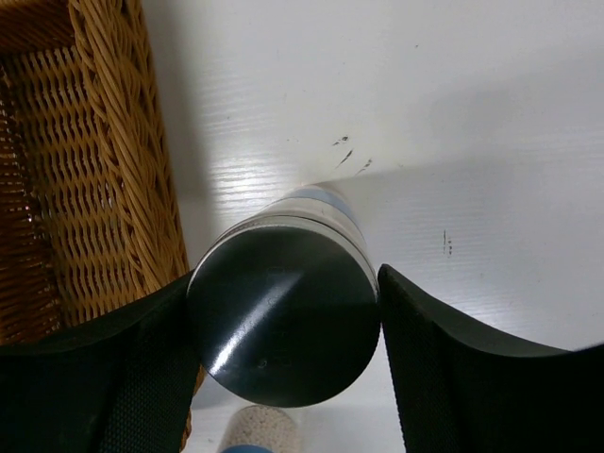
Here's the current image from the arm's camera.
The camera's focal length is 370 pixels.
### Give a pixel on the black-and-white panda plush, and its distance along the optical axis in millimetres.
The camera can't see the black-and-white panda plush from here.

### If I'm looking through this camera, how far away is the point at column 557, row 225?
240 mm.

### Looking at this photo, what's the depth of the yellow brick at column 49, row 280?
I'd need a view that shows the yellow brick, and this one doesn't.

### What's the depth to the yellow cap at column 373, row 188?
I can't answer that: there isn't a yellow cap in the photo.

